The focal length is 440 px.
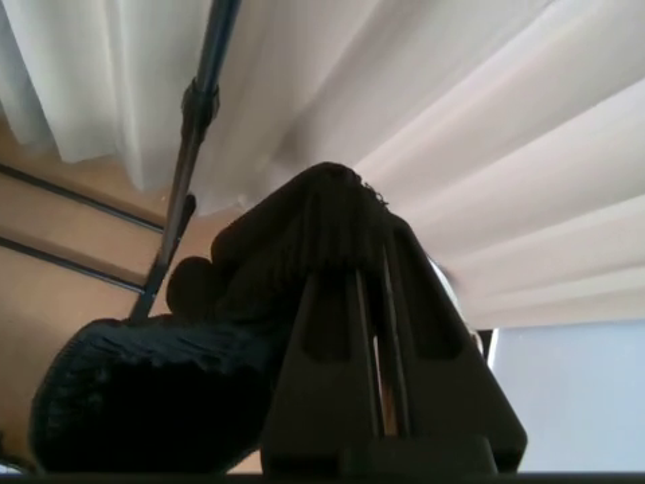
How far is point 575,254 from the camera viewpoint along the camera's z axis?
2.635 feet

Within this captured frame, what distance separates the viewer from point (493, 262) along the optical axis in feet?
3.163

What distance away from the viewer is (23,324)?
1019mm

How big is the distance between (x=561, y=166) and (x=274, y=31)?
0.446 meters

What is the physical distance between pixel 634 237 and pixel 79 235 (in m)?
1.204

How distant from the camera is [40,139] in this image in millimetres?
1095

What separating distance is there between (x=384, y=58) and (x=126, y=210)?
34.31 inches

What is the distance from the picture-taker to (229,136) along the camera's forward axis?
35.17 inches

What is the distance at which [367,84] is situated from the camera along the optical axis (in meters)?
0.621

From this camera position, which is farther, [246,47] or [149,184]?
[149,184]

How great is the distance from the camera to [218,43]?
1.177 ft

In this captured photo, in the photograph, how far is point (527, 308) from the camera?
3.676ft

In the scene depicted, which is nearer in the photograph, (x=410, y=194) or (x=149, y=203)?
(x=410, y=194)

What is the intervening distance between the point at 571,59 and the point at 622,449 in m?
0.890

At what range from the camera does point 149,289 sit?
113.7 centimetres

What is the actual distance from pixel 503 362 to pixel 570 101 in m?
1.041

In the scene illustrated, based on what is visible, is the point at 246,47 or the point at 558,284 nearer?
the point at 246,47

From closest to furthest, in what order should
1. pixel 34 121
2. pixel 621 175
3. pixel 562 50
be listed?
pixel 562 50, pixel 621 175, pixel 34 121

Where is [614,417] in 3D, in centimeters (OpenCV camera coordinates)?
(66.4, 39.9, 95.7)

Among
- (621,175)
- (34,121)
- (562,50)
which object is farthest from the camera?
(34,121)

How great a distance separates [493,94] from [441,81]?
2.68 inches

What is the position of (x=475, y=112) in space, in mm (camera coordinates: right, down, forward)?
(206, -175, 581)

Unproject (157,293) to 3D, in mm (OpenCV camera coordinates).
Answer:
(-428, 135, 1130)
